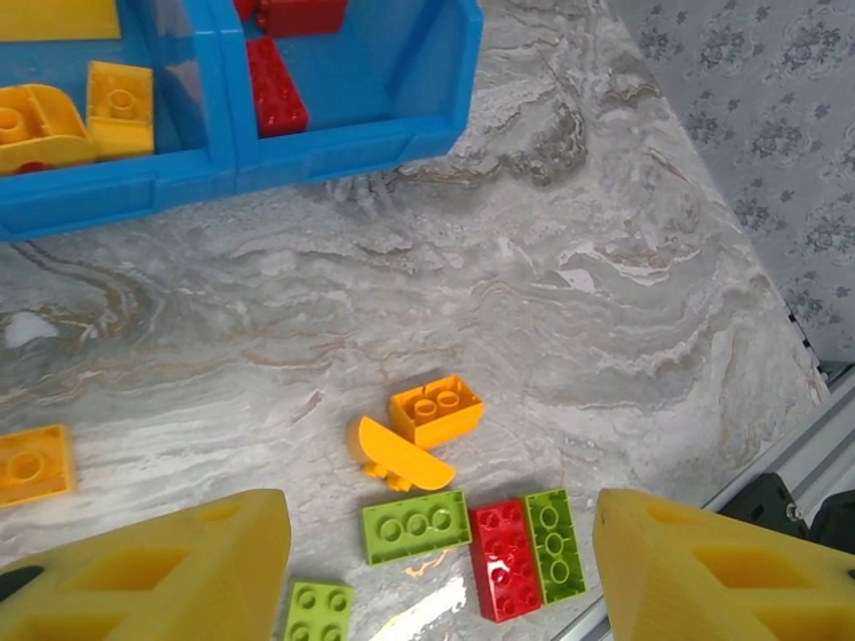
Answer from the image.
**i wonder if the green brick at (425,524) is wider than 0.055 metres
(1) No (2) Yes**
1

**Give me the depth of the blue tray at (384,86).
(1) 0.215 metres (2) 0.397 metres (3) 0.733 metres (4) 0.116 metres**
2

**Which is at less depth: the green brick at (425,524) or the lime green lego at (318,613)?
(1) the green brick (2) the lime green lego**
2

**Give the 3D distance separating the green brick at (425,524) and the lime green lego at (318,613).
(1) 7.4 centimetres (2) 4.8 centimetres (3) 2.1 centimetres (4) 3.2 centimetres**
1

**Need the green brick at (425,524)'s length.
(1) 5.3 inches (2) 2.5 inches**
2

